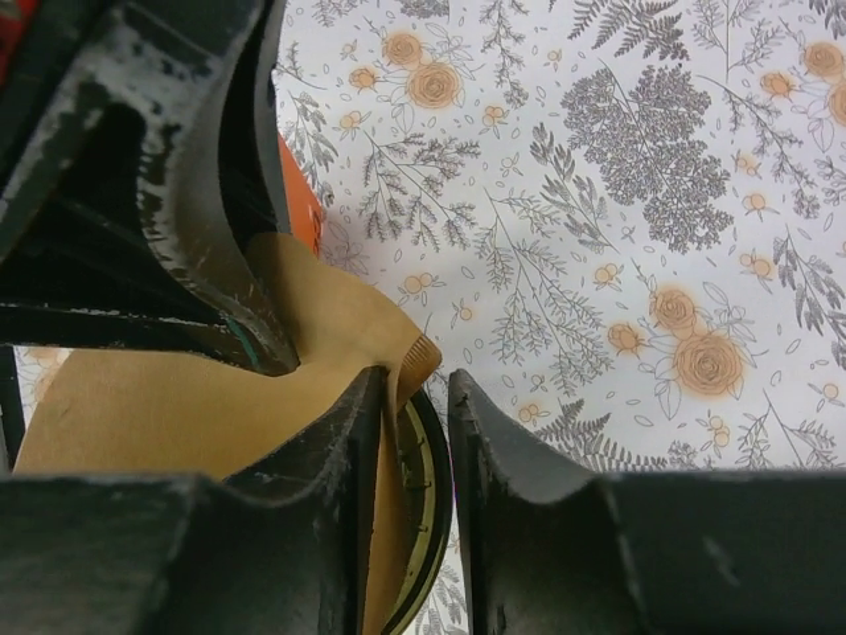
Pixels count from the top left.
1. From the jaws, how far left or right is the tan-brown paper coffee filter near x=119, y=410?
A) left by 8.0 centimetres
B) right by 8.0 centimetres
A
